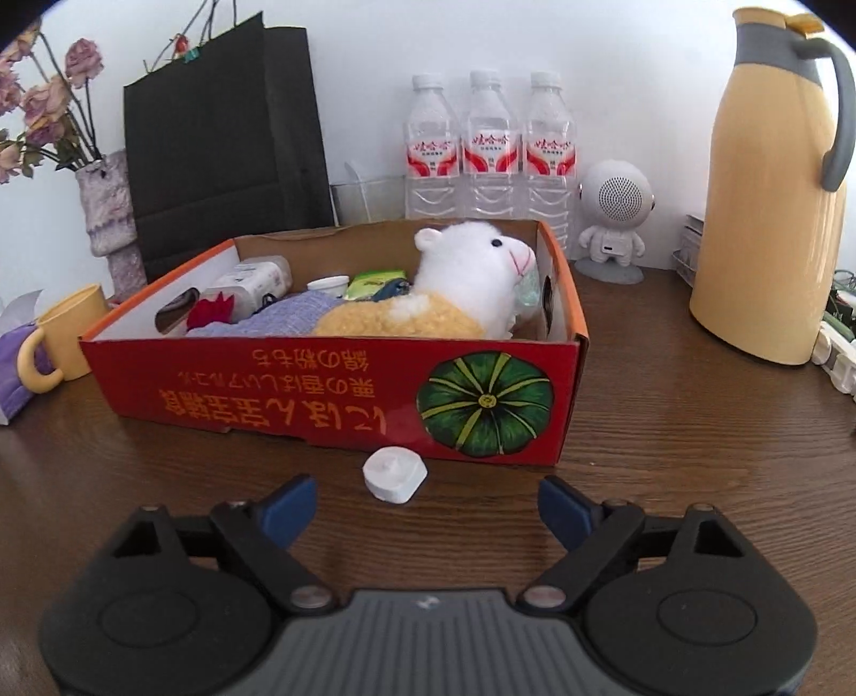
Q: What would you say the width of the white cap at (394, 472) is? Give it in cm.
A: I'd put it at 2.8 cm.
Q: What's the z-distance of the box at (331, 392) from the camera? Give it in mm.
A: Close to 182 mm.
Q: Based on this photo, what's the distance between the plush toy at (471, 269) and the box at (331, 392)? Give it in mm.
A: Estimated: 93 mm.
